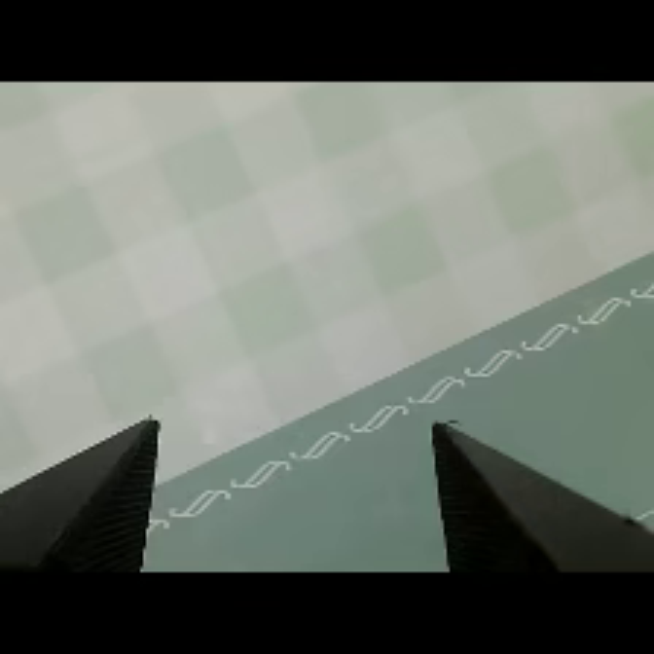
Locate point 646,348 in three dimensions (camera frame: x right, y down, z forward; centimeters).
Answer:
(18.9, 0.6, 38.8)

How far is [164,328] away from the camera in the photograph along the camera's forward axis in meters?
0.357

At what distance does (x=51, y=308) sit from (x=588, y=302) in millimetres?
284

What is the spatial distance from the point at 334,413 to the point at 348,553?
0.248ft

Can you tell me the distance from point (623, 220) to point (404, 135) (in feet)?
0.426

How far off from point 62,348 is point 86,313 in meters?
0.021

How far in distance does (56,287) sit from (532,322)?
0.820ft

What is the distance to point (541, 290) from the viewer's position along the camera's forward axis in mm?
380

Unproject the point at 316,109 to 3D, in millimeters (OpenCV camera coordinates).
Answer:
(6, -118, 362)

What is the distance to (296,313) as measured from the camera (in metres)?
0.365

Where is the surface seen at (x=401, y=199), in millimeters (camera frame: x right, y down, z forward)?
(51, -73, 369)

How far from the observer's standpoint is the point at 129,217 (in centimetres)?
35.3

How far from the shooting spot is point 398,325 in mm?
371

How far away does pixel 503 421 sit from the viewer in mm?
380

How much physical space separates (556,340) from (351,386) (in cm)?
11.6

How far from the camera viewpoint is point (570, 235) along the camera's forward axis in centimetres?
38.0

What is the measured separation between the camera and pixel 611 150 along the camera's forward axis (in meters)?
0.381

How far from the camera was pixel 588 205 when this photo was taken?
38.1 cm
